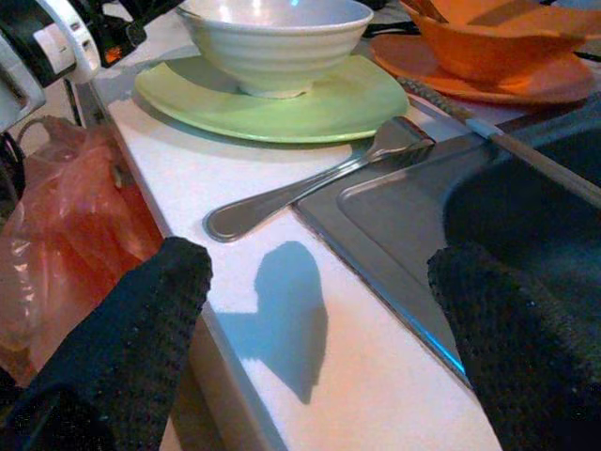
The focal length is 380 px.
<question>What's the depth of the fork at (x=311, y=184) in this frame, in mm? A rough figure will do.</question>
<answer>223 mm</answer>
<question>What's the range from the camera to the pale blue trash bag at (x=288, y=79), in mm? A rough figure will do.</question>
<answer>Not visible</answer>
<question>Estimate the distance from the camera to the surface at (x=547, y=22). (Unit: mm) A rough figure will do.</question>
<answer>394 mm</answer>
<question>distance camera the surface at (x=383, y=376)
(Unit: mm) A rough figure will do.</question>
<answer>140 mm</answer>
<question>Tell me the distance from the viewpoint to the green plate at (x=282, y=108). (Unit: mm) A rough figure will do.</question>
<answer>305 mm</answer>
